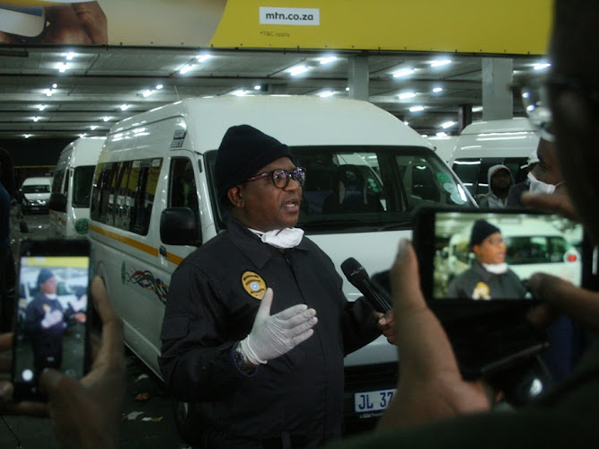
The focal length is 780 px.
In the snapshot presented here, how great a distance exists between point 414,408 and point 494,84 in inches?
560

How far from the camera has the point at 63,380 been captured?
116cm

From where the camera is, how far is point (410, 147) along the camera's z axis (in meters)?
5.89

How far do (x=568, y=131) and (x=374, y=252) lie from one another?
4.15m

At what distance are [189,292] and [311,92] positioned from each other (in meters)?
28.7

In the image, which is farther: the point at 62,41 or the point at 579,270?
the point at 62,41

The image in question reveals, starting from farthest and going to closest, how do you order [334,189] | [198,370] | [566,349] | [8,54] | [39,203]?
1. [39,203]
2. [8,54]
3. [334,189]
4. [198,370]
5. [566,349]

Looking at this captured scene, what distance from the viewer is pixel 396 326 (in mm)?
1041

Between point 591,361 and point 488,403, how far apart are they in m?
0.37

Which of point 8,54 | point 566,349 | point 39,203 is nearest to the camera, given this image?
point 566,349

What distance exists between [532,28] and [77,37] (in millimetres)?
6848

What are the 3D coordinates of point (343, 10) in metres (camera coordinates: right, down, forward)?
(0.64, -3.09, 11.28)

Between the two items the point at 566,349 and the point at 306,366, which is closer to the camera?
the point at 566,349

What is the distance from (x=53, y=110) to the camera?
3574 centimetres

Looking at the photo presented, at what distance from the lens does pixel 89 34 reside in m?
10.1

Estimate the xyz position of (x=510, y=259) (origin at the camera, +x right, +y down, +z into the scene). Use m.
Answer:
(0.33, 0.06, 1.23)

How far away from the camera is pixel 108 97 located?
3111 cm

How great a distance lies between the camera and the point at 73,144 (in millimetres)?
13766

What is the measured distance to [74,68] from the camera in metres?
23.5

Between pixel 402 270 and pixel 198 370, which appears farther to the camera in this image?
pixel 198 370

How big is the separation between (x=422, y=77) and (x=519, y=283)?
2646cm

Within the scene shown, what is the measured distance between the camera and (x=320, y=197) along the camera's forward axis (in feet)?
17.6

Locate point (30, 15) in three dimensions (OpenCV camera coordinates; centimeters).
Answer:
(-334, -260, 975)
